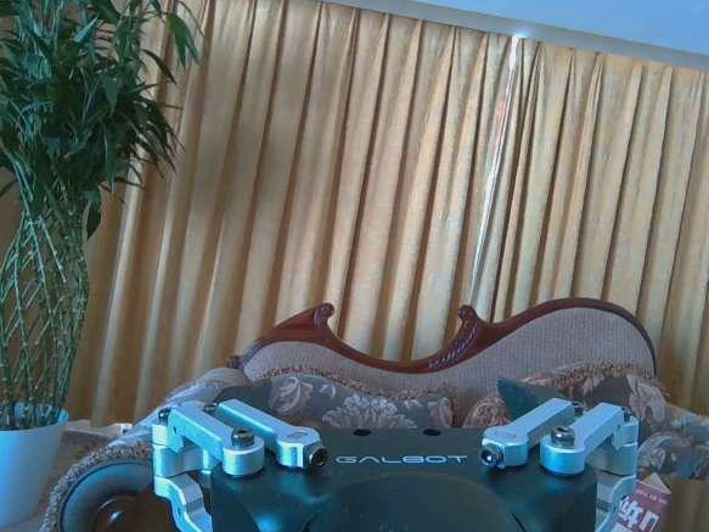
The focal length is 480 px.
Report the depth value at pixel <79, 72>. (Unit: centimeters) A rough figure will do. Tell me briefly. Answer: The estimated depth of pixel <79, 72> from the camera is 164 centimeters.
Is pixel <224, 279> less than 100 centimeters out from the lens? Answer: nope
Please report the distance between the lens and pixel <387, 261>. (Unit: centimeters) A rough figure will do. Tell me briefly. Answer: Along the camera's viewing axis, pixel <387, 261> is 242 centimeters out.
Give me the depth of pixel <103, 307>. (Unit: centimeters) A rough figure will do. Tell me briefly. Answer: The depth of pixel <103, 307> is 238 centimeters.
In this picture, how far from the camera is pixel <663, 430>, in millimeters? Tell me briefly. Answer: The estimated depth of pixel <663, 430> from the camera is 1564 millimeters.
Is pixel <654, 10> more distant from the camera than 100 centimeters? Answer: yep
